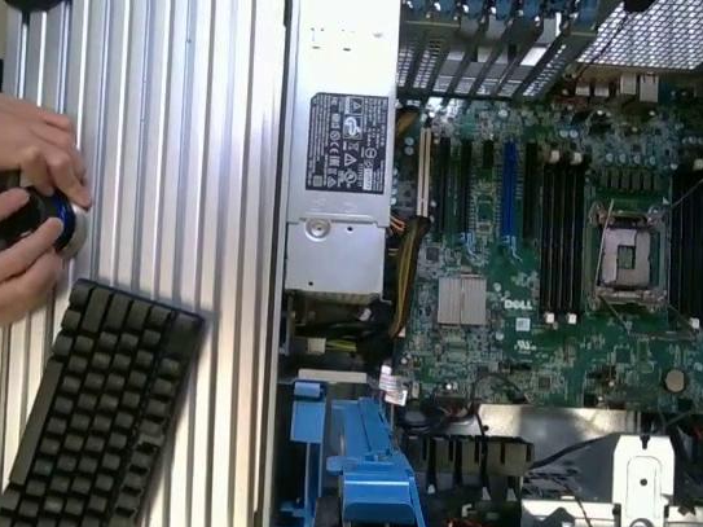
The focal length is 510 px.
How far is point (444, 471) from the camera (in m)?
0.40
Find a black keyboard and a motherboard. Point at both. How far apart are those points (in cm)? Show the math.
Black keyboard: pixel (83, 442), depth ≈ 45.7 cm
Motherboard: pixel (558, 247), depth ≈ 47.7 cm
Difference in the image plane ≈ 47.2 cm
Depth difference = 47.7 − 45.7 = 2.0 cm
Straight-line distance = √(difference in the image plane² + depth difference²) = √(47.2² + 2.0²) = 47.2 cm
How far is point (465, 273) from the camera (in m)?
0.48
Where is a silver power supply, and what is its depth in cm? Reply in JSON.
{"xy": [343, 156], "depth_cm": 33.0}
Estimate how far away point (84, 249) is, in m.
0.50
